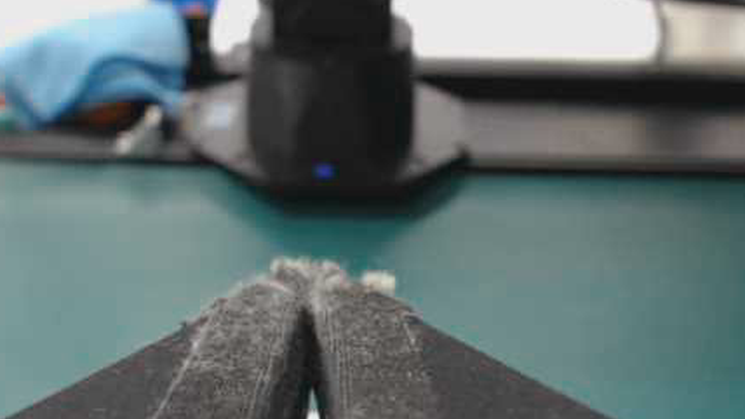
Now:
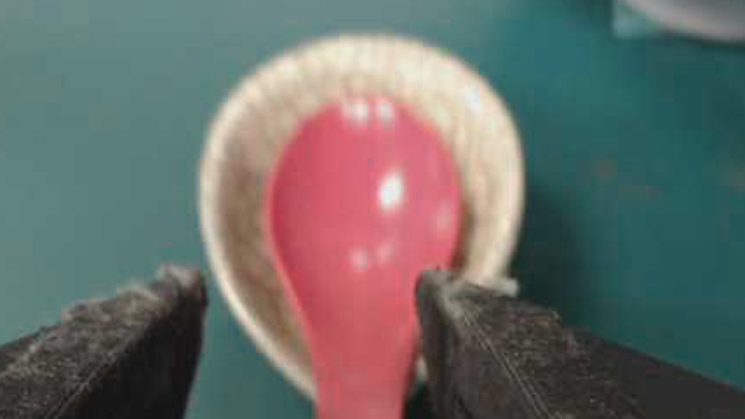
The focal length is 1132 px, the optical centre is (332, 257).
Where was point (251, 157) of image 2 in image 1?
out of view
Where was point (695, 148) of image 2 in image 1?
out of view
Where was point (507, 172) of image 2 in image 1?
out of view
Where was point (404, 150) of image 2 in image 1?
out of view
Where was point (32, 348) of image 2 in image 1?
on the gripper
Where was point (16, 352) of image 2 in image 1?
on the gripper
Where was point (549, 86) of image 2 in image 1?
out of view
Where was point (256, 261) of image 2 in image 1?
out of view
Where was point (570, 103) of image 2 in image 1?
out of view
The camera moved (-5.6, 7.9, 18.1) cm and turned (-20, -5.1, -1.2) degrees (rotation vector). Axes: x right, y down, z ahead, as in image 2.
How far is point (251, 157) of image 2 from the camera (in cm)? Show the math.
Match in image 1: out of view, so can't triangulate
Depth by eye ≈ 23.2 cm
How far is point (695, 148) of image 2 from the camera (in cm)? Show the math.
Match in image 1: out of view, so can't triangulate
Depth by eye ≈ 26.2 cm
